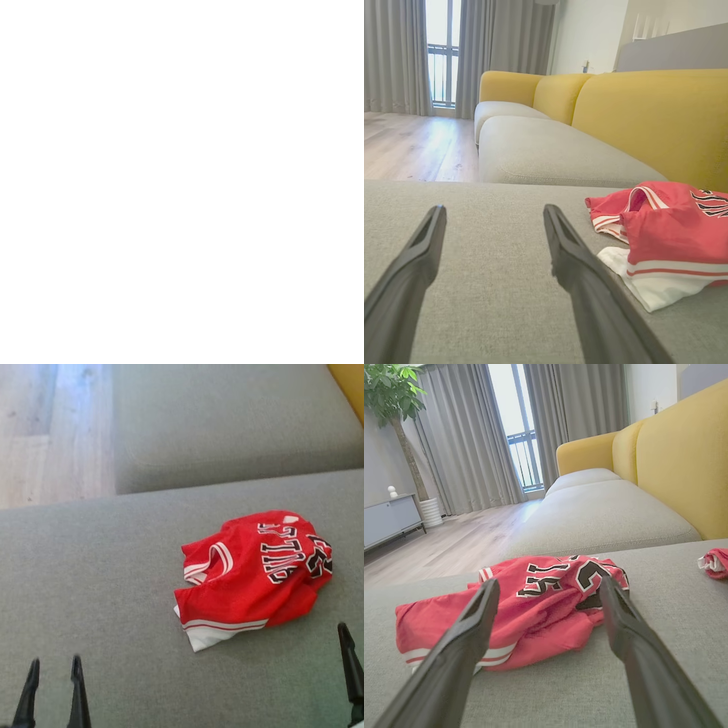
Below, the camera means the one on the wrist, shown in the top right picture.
(1) Find the distance between the garment at column 681, row 232 and the camera.
A: 45 centimeters
B: 16 centimeters
C: 27 centimeters
Solution: C
(2) Depth ordering question: the spot at pixel column 590, row 179 in front of the spot at pixel column 552, row 327 relative to the camera?
A: No
B: Yes
Solution: A
(3) Which one is more in the foreground, the spot at pixel column 416, row 15 or the spot at pixel column 653, row 78?
A: the spot at pixel column 416, row 15
B: the spot at pixel column 653, row 78
Solution: B
(4) Of the spot at pixel column 625, row 57 and the spot at pixel column 529, row 50, which sits deeper in the scene?
A: the spot at pixel column 625, row 57
B: the spot at pixel column 529, row 50
Solution: B
(5) distance camera the spot at pixel column 458, row 35
A: 328 centimeters
B: 69 centimeters
C: 150 centimeters
D: 31 centimeters
Solution: A
